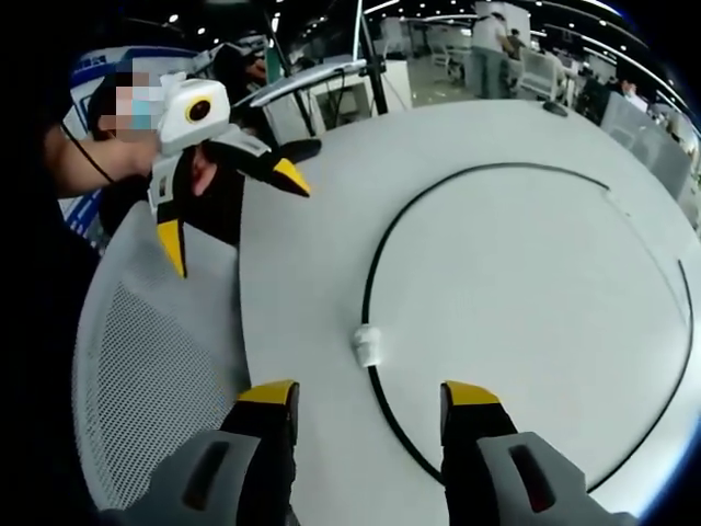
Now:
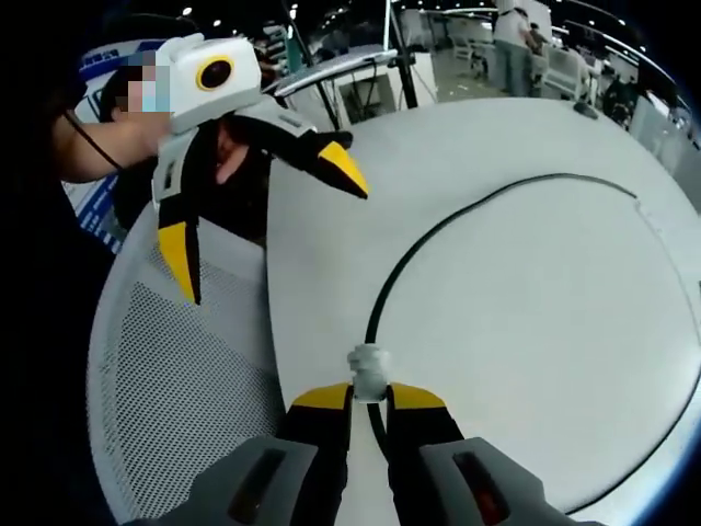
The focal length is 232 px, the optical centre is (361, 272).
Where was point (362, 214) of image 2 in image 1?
[326, 212]
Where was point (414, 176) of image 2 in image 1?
[377, 177]
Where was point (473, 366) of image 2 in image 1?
[432, 348]
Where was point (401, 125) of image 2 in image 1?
[370, 131]
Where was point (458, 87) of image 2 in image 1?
[435, 93]
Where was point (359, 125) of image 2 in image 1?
[331, 132]
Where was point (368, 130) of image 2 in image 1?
[338, 137]
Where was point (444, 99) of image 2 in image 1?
[417, 104]
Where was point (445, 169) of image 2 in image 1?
[407, 168]
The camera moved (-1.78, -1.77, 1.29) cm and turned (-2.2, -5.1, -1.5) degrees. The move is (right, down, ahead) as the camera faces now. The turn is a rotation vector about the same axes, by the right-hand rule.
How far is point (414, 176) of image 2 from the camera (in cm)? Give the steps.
In image 1: (377, 177)
Lens distortion: too large to triangulate
Estimated depth ≈ 28.6 cm
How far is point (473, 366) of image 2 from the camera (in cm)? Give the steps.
In image 1: (432, 348)
Lens distortion: too large to triangulate
Estimated depth ≈ 15.5 cm
